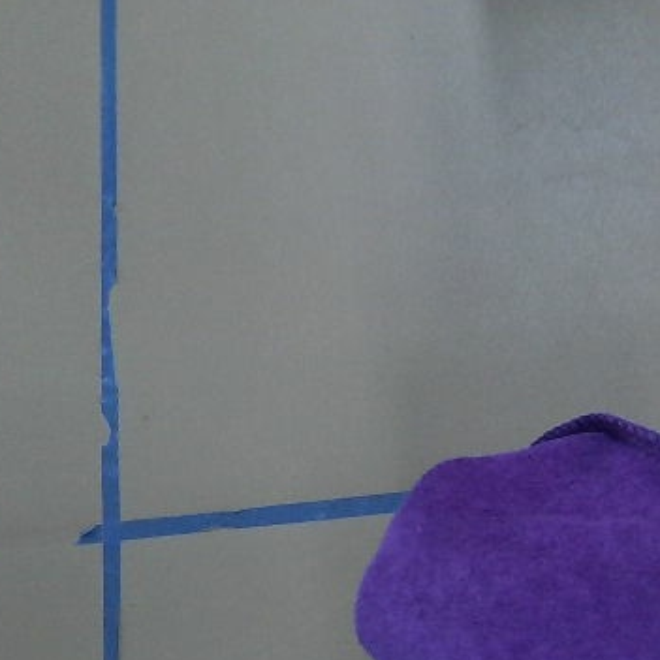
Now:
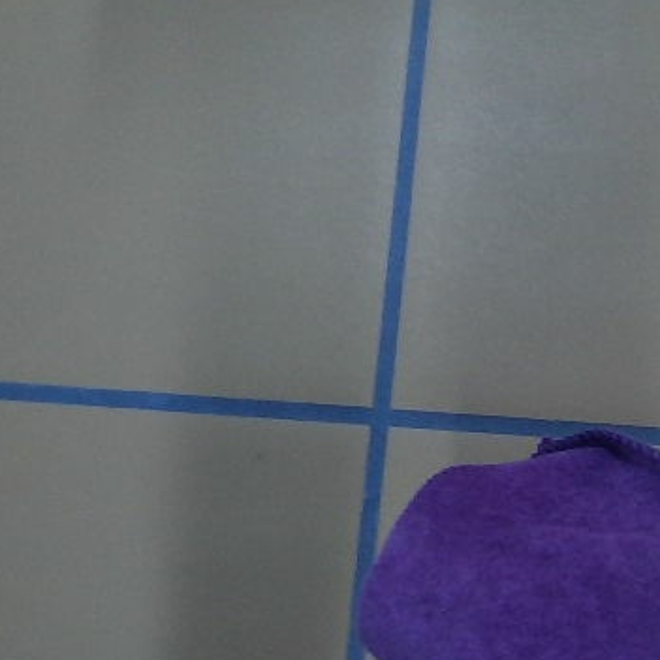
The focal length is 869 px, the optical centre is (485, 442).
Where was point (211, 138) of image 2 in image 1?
[654, 163]
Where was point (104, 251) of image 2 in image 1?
[564, 316]
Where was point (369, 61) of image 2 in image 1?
out of view
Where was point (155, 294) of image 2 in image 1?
[634, 353]
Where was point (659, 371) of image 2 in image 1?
out of view
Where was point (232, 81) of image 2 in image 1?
out of view
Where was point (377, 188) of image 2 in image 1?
out of view
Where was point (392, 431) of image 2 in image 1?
out of view
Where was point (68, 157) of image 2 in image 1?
[498, 219]
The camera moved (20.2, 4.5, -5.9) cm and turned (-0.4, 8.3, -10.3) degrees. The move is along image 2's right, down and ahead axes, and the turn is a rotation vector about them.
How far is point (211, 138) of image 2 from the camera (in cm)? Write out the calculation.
Same point in image 1: (654, 163)
Lens distortion: small
Corrected for the turn = (654, 163) rotated by (0.4, -8.3, 10.3) degrees = (573, 185)
Shift in x = 573 - 211 = 362 px
Pixels from centre = 573 - 485 = 88 px
Depth = (focal length * move right - pixels from centre * move ahead) / shift = (869 * 20.2 - 88 * (-5.9)) / 362 = (17553.8 - (-519.2)) / 362 = 18073 / 362 = 49.9 cm
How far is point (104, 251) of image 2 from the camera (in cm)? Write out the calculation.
Same point in image 1: (564, 316)
Lens distortion: small
Corrected for the turn = (564, 316) rotated by (0.4, -8.3, 10.3) degrees = (460, 315)
Shift in x = 460 - 104 = 356 px
Pixels from centre = 460 - 485 = -25 px
Depth = (focal length * move right - pixels from centre * move ahead) / shift = (869 * 20.2 - (-25) * (-5.9)) / 356 = (17553.8 - 147.5) / 356 = 17406.3 / 356 = 48.9 cm
